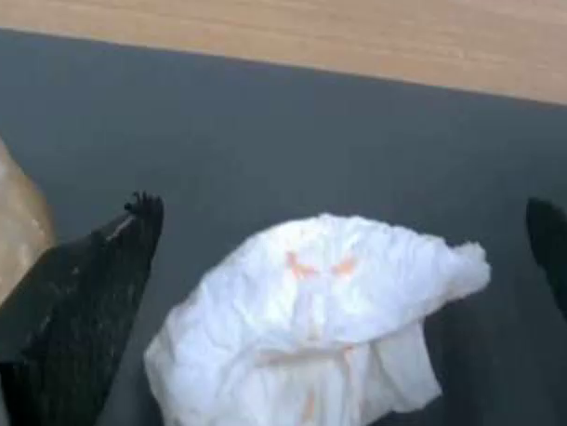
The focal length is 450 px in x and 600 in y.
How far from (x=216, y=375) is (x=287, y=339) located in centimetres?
1.7

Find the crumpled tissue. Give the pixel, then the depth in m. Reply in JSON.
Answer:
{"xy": [314, 341], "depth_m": 0.103}

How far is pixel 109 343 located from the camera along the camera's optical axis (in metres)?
0.103

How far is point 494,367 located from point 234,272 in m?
0.084

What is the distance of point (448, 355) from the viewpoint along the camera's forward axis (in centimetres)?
13.9

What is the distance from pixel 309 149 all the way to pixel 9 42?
13.6cm

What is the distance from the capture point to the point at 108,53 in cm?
20.6

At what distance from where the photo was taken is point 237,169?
177 millimetres

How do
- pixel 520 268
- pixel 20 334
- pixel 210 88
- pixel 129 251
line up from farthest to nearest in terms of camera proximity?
pixel 210 88 → pixel 520 268 → pixel 129 251 → pixel 20 334

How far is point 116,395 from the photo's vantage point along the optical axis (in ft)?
0.404

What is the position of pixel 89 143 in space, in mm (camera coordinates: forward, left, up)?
(175, 72, 20)

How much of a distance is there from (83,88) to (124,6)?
6.4 centimetres

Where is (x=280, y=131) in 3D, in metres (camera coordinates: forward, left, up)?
(0.190, 0.001, 0.026)

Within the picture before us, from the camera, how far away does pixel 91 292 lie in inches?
3.77

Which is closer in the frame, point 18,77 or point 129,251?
point 129,251

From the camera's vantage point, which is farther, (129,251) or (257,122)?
(257,122)

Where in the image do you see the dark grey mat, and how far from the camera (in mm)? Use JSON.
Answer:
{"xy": [257, 128], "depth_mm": 191}

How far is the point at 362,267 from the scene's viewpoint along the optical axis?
0.359 ft

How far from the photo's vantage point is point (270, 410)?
0.323 ft
